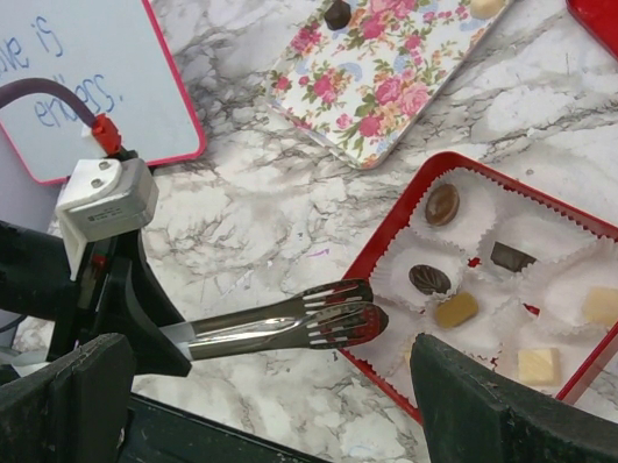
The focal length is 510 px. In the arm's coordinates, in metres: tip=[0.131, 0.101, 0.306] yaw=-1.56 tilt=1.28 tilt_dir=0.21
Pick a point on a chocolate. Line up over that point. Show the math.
Chocolate: at (430, 279)
Where the gripper would land: (504, 418)
Gap right in the image ≈ -0.040 m
Gap up in the image ≈ 0.115 m
Image right, in the arm's axes = (cos(yaw), sin(yaw)) = (cos(-1.56), sin(-1.56)) = (0.011, -1.000)
Image up, in the arm's axes = (-sin(yaw), cos(yaw)) = (1.000, 0.011)
Move = gap right × image right + gap up × image up = -0.040 × (0.011, -1.000) + 0.115 × (1.000, 0.011) = (0.115, 0.041) m
Goal = tip + move = (0.131, 0.101) + (0.115, 0.041) = (0.246, 0.142) m
Distance to move = √(0.115² + 0.041²) = 0.122 m
Lined up to begin with (within 0.02 m)? 0.122 ≥ 0.02, so no
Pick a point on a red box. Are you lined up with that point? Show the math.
Red box: at (446, 162)
Where the gripper would land: (504, 418)
Gap right in the image ≈ -0.006 m
Gap up in the image ≈ 0.202 m
Image right, in the arm's axes = (cos(yaw), sin(yaw)) = (cos(-1.56), sin(-1.56)) = (0.011, -1.000)
Image up, in the arm's axes = (-sin(yaw), cos(yaw)) = (1.000, 0.011)
Move = gap right × image right + gap up × image up = -0.006 × (0.011, -1.000) + 0.202 × (1.000, 0.011) = (0.202, 0.008) m
Goal = tip + move = (0.131, 0.101) + (0.202, 0.008) = (0.333, 0.109) m
Distance to move = √(0.202² + 0.008²) = 0.202 m
Lined up (within 0.02 m)? 0.202 ≥ 0.02, so no
